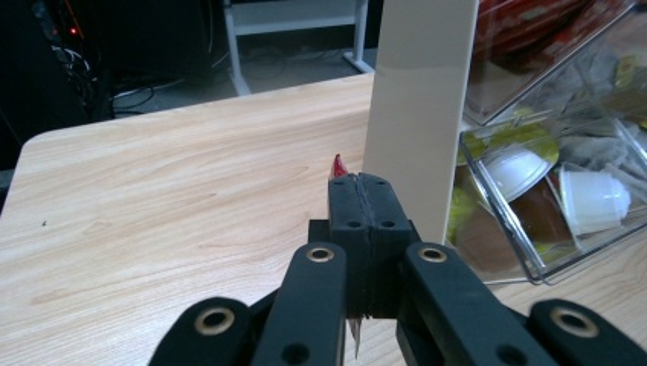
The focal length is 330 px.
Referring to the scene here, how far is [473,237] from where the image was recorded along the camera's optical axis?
21.9cm

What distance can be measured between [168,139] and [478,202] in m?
0.33

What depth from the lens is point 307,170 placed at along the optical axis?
1.149ft

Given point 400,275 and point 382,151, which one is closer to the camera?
point 400,275

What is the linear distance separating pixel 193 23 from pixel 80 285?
1.41 meters

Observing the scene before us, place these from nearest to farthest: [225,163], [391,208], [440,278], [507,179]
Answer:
1. [440,278]
2. [391,208]
3. [507,179]
4. [225,163]

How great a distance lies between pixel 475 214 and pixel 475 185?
0.02 meters

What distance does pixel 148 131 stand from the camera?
0.39 m

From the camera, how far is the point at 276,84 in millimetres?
1805

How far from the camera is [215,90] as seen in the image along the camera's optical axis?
1.72 m

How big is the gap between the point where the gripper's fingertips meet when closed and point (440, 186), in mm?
115

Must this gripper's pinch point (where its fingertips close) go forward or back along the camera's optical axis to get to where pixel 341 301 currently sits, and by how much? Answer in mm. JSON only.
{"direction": "back", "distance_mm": 54}

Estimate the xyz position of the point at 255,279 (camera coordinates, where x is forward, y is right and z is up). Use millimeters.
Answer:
(256, -51, -76)

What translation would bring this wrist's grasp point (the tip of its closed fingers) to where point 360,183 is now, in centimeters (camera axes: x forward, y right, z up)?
(0.3, 0.3, 0.6)

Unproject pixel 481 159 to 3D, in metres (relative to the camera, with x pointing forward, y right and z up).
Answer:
(0.217, 0.105, 0.015)

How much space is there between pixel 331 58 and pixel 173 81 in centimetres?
94.8

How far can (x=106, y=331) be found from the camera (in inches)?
8.72

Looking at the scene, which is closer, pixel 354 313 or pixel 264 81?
pixel 354 313

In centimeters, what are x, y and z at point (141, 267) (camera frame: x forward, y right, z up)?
(25.8, -14.2, -6.7)

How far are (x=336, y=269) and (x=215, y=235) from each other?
0.24 meters

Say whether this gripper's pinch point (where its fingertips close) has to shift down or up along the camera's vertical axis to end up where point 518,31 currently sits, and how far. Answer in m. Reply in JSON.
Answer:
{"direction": "up", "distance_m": 0.088}

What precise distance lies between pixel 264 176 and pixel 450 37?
222 millimetres

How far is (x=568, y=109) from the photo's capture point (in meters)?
0.25

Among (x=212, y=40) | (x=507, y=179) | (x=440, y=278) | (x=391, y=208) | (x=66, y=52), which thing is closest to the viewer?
(x=440, y=278)

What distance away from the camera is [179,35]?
1.45 metres

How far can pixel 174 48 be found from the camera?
149.3 centimetres

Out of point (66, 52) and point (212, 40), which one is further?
point (212, 40)
